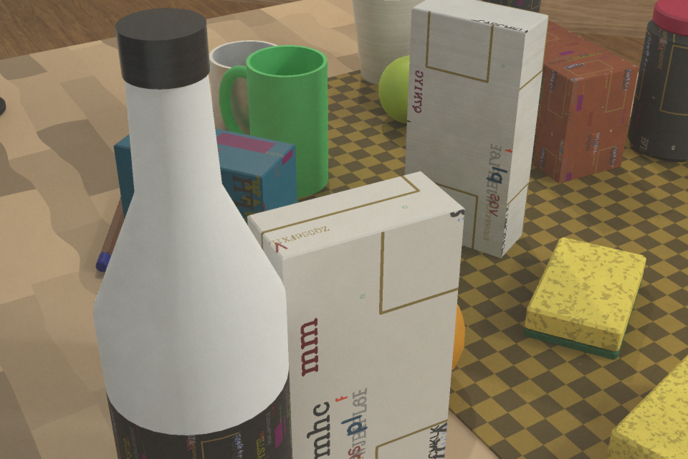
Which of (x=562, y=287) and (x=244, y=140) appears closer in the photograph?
(x=244, y=140)

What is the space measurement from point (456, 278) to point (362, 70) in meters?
0.58

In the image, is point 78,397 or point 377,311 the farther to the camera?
point 78,397

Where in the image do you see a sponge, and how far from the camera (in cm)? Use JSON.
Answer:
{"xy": [585, 297], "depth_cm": 64.8}

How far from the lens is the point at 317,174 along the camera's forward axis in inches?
31.68

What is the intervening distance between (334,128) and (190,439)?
0.57 metres

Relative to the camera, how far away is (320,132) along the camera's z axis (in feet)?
2.58

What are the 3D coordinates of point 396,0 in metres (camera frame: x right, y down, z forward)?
(0.051, -0.224, 0.935)

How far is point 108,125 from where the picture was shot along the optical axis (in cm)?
92.3

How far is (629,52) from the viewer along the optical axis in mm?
3454

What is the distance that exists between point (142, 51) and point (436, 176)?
441 mm

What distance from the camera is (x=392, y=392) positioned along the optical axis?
18.95 inches

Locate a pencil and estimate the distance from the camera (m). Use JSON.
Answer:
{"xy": [110, 239], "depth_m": 0.740}

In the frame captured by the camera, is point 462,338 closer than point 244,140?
No

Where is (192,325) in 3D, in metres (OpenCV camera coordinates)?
(-0.055, 0.035, 0.347)

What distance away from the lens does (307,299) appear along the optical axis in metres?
0.42

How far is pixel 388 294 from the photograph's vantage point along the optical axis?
0.45 meters

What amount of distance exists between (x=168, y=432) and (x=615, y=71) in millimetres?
555

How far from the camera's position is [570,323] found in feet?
2.07
